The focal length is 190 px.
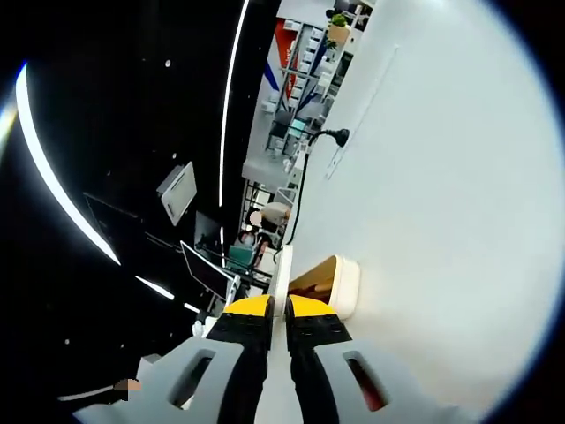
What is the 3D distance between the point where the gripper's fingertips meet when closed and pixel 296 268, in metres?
0.235

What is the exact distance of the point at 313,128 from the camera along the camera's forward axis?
409.5 cm

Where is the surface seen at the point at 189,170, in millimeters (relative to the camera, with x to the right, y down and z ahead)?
(-1675, -754, 3120)

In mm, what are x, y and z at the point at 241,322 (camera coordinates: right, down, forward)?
(-18, 52, 75)

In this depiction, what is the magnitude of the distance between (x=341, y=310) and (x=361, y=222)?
8.5 centimetres

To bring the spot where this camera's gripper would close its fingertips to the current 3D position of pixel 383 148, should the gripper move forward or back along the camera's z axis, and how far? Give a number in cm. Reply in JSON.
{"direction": "forward", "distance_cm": 3.3}

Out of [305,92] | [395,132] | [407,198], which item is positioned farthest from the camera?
[305,92]

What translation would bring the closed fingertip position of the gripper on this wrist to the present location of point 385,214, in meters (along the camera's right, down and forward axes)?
(0.071, -0.053, 0.002)

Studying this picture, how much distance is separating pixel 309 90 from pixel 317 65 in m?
0.745

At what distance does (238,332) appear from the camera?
0.219ft

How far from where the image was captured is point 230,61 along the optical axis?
8.654ft

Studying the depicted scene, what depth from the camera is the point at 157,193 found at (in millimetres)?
2765

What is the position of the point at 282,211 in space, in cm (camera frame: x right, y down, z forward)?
(4.2, 0.0, 245.6)

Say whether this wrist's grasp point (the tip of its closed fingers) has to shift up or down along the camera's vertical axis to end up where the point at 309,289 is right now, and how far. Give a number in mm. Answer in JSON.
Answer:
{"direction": "down", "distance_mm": 38}

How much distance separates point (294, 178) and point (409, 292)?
11.467 ft

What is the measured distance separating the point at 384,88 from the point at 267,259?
79.35 inches

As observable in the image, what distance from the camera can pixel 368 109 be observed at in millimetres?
233

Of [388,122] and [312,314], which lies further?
[388,122]

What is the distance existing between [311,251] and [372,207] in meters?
0.167

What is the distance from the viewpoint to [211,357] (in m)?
0.047

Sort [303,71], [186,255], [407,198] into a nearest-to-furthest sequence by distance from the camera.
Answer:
[407,198] < [186,255] < [303,71]

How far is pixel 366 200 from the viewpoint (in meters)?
0.169

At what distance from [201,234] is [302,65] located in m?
4.353

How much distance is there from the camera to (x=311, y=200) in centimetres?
47.2

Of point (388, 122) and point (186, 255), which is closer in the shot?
point (388, 122)

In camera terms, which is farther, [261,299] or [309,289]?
[309,289]

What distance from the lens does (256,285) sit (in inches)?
29.47
